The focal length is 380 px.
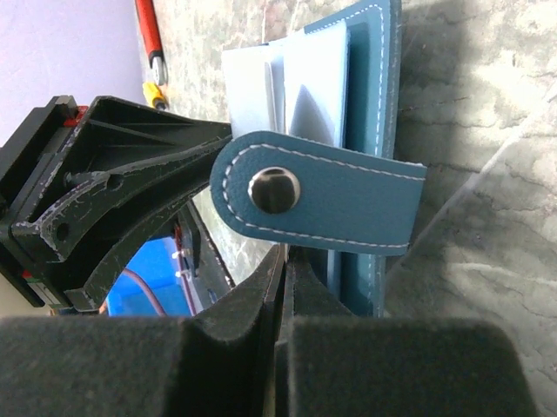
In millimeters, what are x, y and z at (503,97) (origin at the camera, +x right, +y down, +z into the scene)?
(50, -25, 80)

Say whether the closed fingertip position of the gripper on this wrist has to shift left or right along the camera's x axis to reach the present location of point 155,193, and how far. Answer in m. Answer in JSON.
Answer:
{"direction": "left", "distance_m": 0.072}

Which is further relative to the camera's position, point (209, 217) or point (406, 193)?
point (209, 217)

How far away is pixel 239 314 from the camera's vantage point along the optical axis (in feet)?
0.27

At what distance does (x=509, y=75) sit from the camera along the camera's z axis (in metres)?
0.08

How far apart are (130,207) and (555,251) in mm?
190

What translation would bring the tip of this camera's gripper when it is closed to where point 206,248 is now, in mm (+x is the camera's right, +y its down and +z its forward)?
(-79, 24, 254)

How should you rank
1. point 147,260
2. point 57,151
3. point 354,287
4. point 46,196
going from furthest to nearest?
point 147,260, point 57,151, point 46,196, point 354,287

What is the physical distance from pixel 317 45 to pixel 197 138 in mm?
119

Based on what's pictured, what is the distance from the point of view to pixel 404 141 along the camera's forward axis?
111 millimetres

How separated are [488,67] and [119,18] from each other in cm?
67.6

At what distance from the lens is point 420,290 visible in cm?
11.6

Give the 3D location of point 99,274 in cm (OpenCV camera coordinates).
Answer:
(-8.9, 3.3, 19.3)

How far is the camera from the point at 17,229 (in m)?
0.15

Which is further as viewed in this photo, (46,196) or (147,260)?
(147,260)

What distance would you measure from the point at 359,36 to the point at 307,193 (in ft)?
0.15

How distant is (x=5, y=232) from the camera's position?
153mm

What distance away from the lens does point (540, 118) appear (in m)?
0.07

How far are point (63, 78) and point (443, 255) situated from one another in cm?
70.0

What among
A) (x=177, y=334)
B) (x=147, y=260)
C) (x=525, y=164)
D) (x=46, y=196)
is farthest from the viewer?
(x=147, y=260)

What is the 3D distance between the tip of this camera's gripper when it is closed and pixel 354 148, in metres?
0.06

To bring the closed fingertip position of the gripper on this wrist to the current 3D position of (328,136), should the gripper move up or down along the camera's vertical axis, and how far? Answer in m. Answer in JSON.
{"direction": "up", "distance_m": 0.039}

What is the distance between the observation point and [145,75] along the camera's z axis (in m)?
0.62

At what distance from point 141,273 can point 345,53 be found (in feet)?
2.02

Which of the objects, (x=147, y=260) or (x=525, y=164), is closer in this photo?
(x=525, y=164)

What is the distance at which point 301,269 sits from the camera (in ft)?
0.37

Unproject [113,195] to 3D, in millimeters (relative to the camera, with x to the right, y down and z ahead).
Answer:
(-78, -6, 183)
